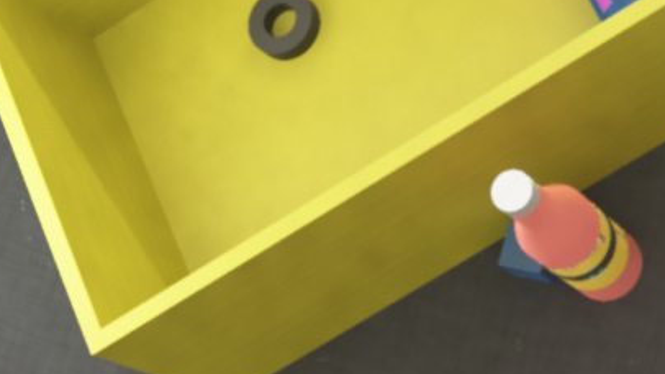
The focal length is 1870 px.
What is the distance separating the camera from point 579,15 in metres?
1.579

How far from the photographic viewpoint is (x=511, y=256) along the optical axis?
150.9 cm

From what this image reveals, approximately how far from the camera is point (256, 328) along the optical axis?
1518mm

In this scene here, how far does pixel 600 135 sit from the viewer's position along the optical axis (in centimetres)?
145.9

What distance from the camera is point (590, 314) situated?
1.508 metres

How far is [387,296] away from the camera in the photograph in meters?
1.568

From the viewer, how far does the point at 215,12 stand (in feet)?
5.695

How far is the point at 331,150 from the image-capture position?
1.646m
